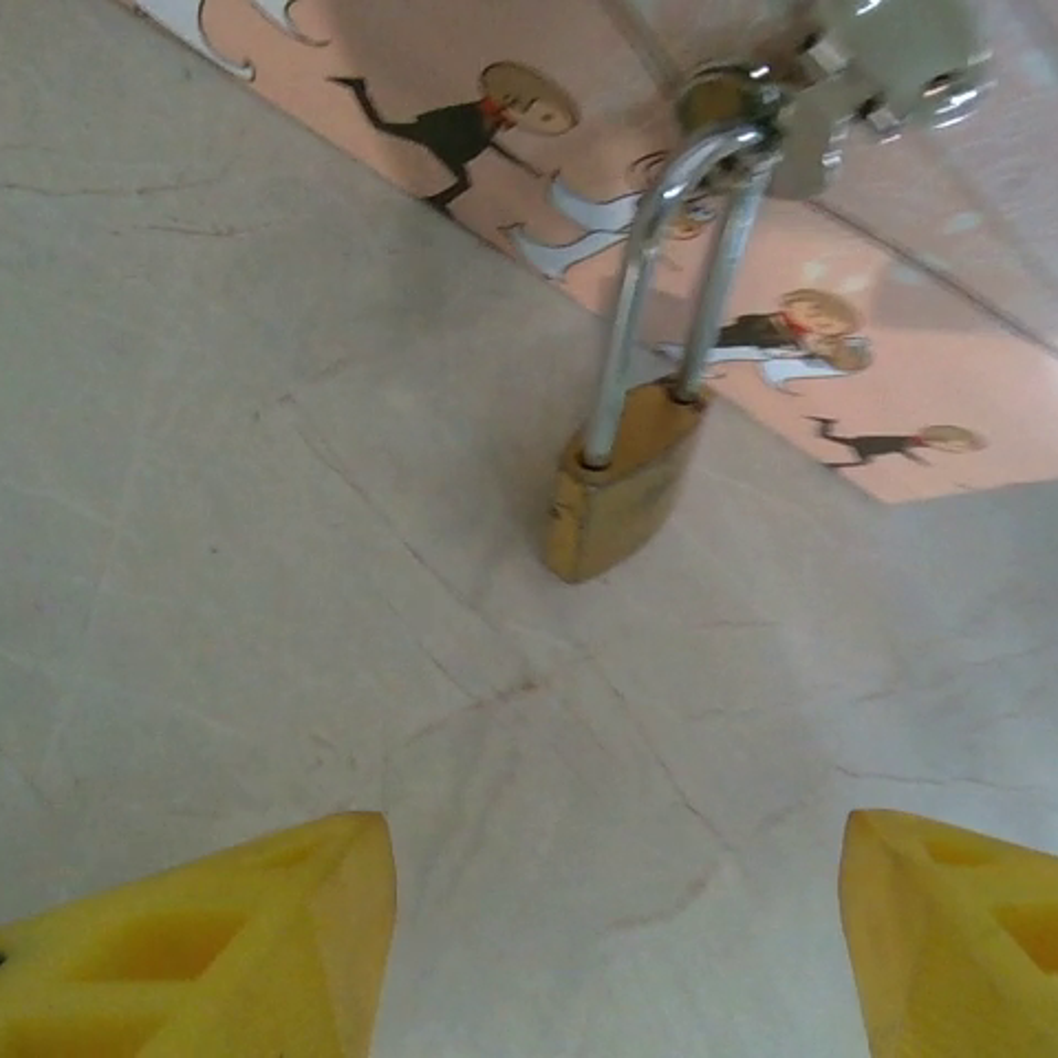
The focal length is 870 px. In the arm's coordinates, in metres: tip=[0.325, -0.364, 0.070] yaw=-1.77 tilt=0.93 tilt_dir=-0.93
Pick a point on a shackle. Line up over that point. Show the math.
Shackle: at (713, 144)
Where the gripper would land: (406, 818)
Offset right in the picture ≈ 0.002 m
Offset up in the picture ≈ 0.079 m
Picture right, in the arm's axes = (cos(yaw), sin(yaw)) = (cos(-1.77), sin(-1.77)) = (-0.198, -0.980)
Picture up, in the arm's axes = (-sin(yaw), cos(yaw)) = (0.980, -0.198)
Move = offset right × picture right + offset up × picture up = 0.002 × (-0.198, -0.980) + 0.079 × (0.980, -0.198) = (0.077, -0.018) m
Goal = tip + move = (0.325, -0.364) + (0.077, -0.018) = (0.402, -0.382) m
Distance to move = √(0.077² + (-0.018)²) = 0.079 m
Lined up before the move (within 0.02 m)? 0.079 ≥ 0.02, so no
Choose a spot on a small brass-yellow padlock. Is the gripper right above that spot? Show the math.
Small brass-yellow padlock: at (624, 463)
Where the gripper would land: (406, 818)
Offset right in the picture ≈ 0.018 m
Offset up in the picture ≈ 0.052 m
Picture right, in the arm's axes = (cos(yaw), sin(yaw)) = (cos(-1.77), sin(-1.77)) = (-0.198, -0.980)
Picture up, in the arm's axes = (-sin(yaw), cos(yaw)) = (0.980, -0.198)
Move = offset right × picture right + offset up × picture up = 0.018 × (-0.198, -0.980) + 0.052 × (0.980, -0.198) = (0.047, -0.028) m
Goal = tip + move = (0.325, -0.364) + (0.047, -0.028) = (0.372, -0.392) m
Distance to move = √(0.047² + (-0.028)²) = 0.055 m
Lined up (within 0.02 m)? 0.055 ≥ 0.02, so no
